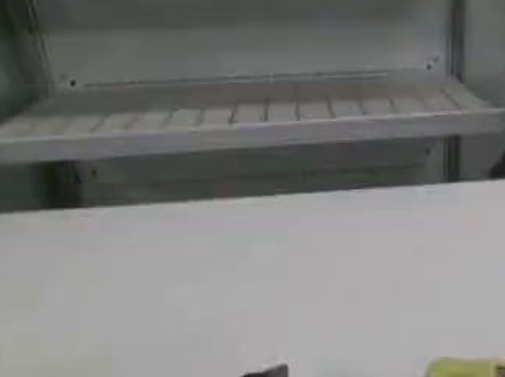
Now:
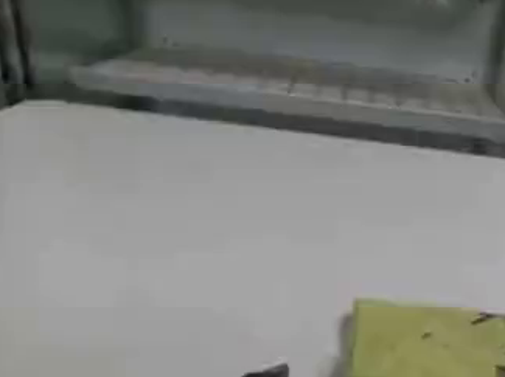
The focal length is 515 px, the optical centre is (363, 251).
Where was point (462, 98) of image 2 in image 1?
[430, 89]
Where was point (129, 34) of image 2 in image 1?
[30, 83]
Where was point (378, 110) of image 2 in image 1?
[341, 125]
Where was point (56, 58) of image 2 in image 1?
out of view
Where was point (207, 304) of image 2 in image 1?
out of view
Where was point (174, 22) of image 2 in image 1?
[80, 60]
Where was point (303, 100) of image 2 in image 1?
[251, 128]
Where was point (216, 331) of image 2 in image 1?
out of view
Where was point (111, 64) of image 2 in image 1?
[8, 127]
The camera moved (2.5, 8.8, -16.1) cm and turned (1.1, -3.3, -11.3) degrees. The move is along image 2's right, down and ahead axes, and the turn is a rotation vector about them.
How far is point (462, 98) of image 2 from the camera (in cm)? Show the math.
In image 1: (430, 89)
Lens distortion: small
With the camera's turn undone = (430, 89) rotated by (-1.1, 3.3, 11.3) degrees = (490, 117)
Parallax in x = 490 − 462 = 28 px
Pixels from centre = 490 − 363 = 127 px
Depth = (focal length × move right − pixels from centre × move ahead) / parallax = (515 × 2.5 − 127 × (-16.1)) / 28 = (1287.5 − (-2044.7)) / 28 = 3332.2 / 28 = 119.0 cm
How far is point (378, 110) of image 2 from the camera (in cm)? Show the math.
In image 1: (341, 125)
Lens distortion: small
With the camera's turn undone = (341, 125) rotated by (-1.1, 3.3, 11.3) degrees = (395, 136)
Parallax in y = 136 − 110 = 26 px
Pixels from centre = 136 − 251 = -115 px
Depth = (focal length × move down − pixels from centre × move ahead) / parallax = (515 × 8.8 − (-115) × (-16.1)) / 26 = (4532 − 1851.5) / 26 = 2680.5 / 26 = 103.1 cm
